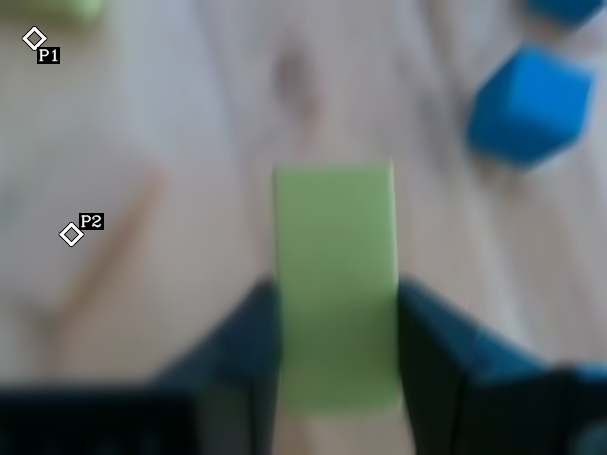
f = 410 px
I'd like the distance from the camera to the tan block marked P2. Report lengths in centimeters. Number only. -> 14.8
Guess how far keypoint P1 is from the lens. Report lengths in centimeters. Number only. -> 16.3
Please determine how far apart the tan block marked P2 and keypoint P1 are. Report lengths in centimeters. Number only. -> 8.4
